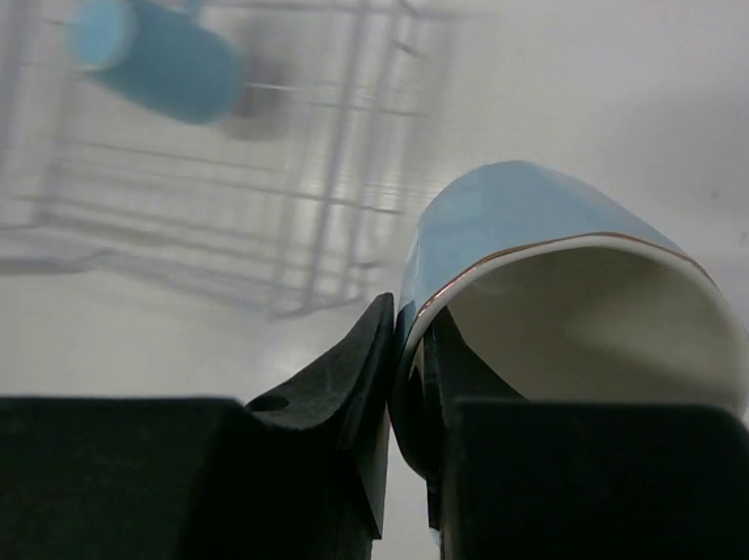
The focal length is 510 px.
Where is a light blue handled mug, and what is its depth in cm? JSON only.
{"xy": [147, 50], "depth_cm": 35.6}
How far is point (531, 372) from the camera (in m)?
0.17
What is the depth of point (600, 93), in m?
0.40
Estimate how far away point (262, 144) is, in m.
0.48
